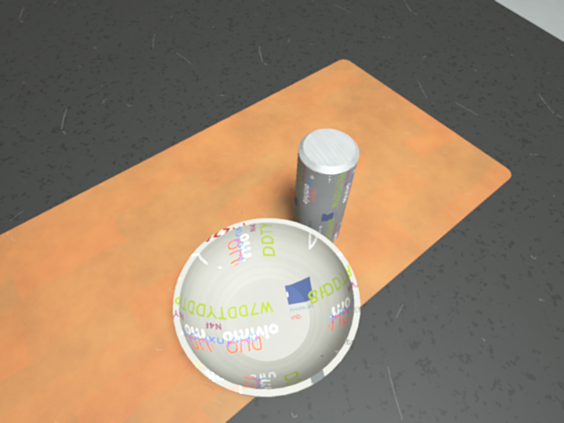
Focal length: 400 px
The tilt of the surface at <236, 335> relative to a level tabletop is 0°.
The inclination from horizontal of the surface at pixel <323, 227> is 90°.
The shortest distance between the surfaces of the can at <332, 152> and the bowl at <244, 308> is 0.4 inches.
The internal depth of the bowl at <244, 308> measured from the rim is 2.2 inches.
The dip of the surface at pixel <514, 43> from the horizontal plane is 0°.
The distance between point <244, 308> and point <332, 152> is 7.0 inches.
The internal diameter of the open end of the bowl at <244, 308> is 6.0 inches.
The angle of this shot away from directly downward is 35°.
